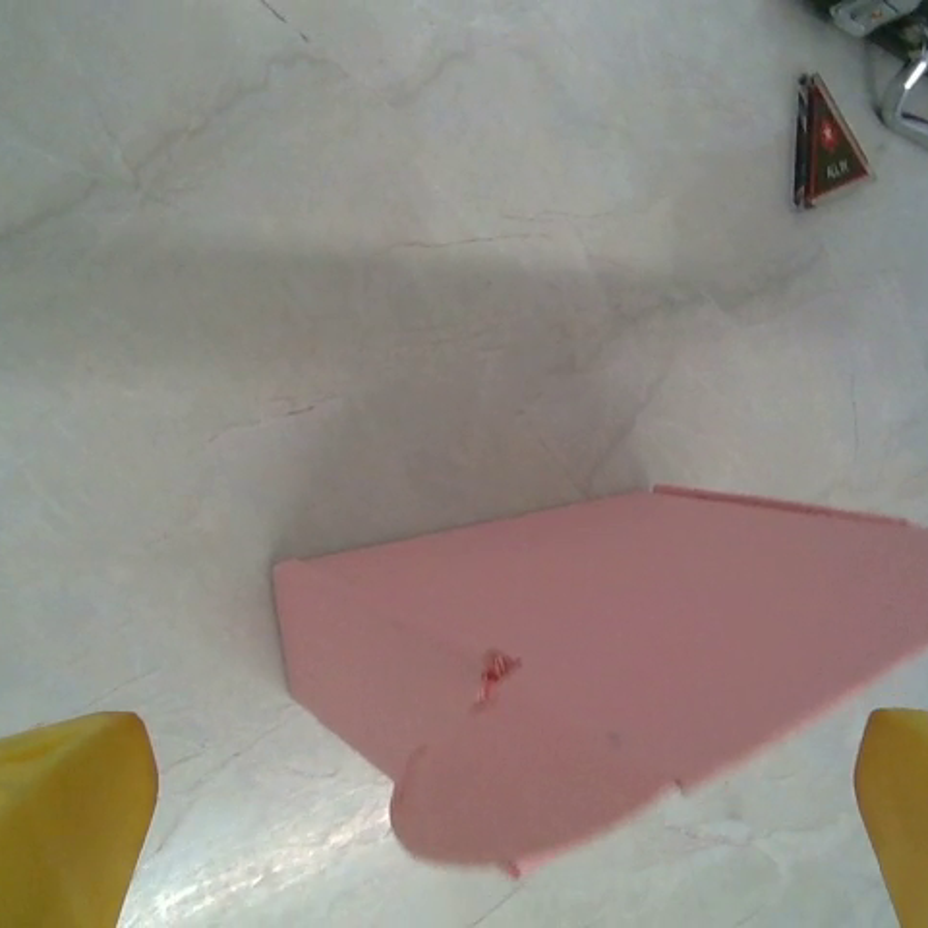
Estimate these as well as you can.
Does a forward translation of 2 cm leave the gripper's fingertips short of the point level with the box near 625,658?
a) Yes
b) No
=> a) Yes
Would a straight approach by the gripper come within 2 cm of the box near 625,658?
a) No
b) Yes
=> a) No
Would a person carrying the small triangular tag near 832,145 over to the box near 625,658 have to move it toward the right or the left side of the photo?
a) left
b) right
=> a) left
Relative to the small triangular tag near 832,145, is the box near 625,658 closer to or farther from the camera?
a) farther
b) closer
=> b) closer
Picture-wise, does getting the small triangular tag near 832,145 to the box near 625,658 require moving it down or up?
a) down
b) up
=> a) down
